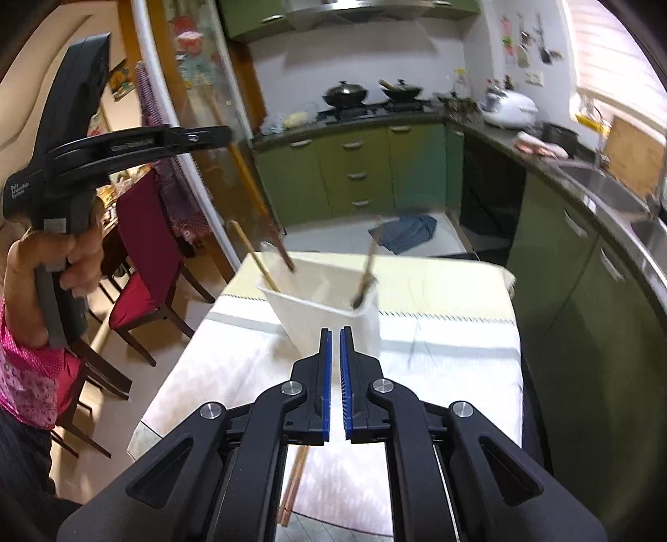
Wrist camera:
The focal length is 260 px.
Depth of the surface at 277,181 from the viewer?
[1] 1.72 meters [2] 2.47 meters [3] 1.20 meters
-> [1] 1.72 meters
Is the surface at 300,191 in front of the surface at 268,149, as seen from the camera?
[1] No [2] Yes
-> [1] No
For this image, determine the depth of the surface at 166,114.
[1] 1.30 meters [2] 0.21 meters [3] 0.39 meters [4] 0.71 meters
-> [4] 0.71 meters
